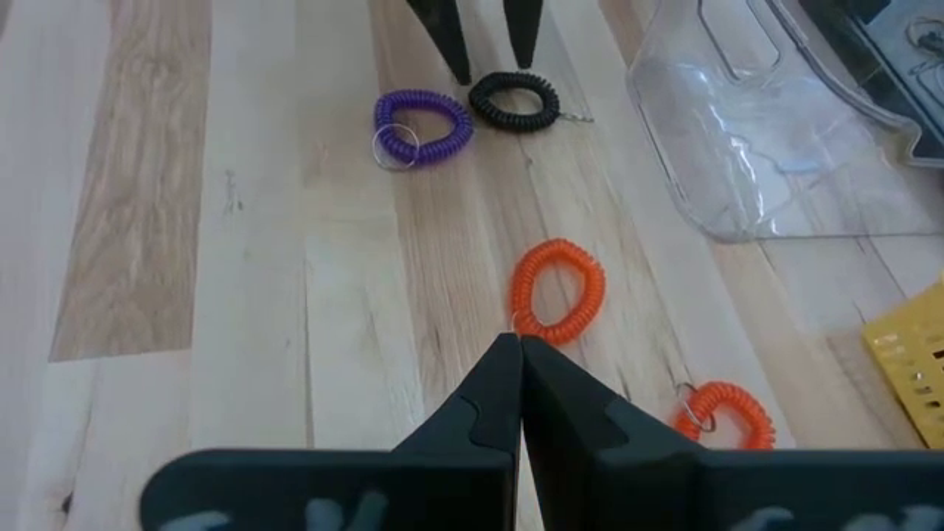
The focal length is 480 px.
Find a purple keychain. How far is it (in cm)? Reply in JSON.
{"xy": [418, 155], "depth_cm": 24.8}
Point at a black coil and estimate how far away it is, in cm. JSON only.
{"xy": [499, 81], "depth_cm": 28.7}
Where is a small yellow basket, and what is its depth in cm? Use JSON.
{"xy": [903, 337], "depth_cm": 24.5}
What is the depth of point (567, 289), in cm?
23.6
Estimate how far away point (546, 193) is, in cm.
26.2
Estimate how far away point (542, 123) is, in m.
0.280
